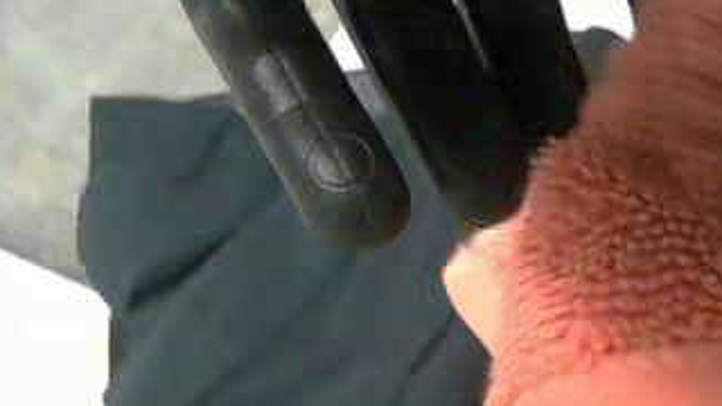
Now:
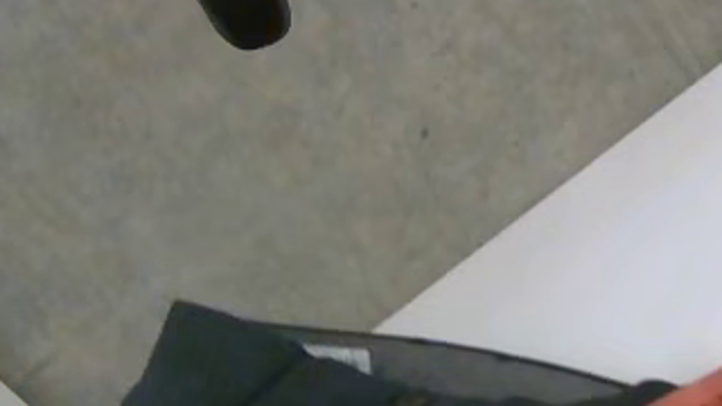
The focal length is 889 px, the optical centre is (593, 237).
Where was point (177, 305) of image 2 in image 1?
[97, 103]
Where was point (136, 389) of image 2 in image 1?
[89, 187]
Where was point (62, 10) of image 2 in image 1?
out of view
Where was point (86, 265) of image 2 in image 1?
out of view
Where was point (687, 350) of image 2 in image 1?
[586, 11]
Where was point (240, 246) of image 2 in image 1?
[134, 41]
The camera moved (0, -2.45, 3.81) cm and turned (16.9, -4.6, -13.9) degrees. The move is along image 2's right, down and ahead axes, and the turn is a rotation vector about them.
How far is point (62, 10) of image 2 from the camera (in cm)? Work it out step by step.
Same point in image 1: out of view, so can't triangulate
Depth by eye ≈ 61.2 cm
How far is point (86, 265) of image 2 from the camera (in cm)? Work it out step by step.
Same point in image 1: out of view, so can't triangulate
Depth by eye ≈ 65.4 cm
